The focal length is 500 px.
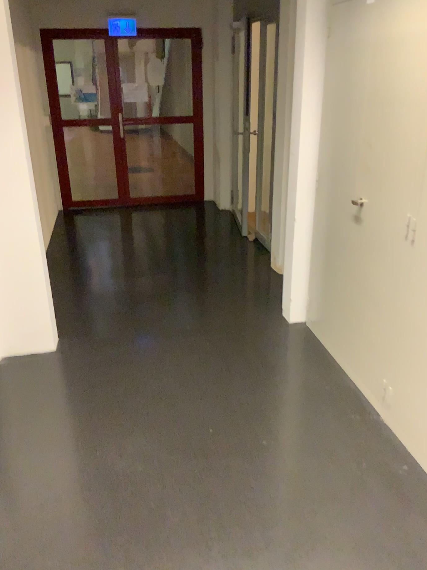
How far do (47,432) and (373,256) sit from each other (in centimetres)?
174

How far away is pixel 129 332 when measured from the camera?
3.28m

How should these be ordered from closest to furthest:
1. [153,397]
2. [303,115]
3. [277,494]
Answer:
1. [277,494]
2. [153,397]
3. [303,115]

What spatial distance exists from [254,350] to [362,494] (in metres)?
1.18

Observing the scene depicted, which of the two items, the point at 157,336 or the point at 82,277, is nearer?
the point at 157,336

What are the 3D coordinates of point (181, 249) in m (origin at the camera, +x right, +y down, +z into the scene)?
(-0.31, -0.34, 4.78)

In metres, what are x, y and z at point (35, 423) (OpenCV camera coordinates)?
(-0.86, 0.67, 2.42)

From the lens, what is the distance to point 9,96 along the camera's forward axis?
8.21 ft

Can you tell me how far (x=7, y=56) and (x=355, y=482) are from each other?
8.39ft

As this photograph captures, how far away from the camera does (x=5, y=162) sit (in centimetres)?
259

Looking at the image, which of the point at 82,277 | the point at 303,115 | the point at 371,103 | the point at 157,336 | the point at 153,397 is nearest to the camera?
the point at 371,103

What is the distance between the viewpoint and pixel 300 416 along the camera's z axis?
96.0 inches

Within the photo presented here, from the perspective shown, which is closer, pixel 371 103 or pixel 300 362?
pixel 371 103

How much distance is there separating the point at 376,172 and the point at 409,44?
53 cm

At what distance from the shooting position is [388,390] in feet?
7.60

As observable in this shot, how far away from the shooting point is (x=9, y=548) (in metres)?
1.77

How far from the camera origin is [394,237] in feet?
7.01

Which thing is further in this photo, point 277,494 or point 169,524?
point 277,494

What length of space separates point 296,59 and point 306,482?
85.4 inches

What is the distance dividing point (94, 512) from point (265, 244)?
11.1 feet

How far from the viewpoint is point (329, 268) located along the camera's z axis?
2.86 metres

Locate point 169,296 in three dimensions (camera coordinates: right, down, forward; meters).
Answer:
(-0.34, 0.09, 3.80)

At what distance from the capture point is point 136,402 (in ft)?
8.38
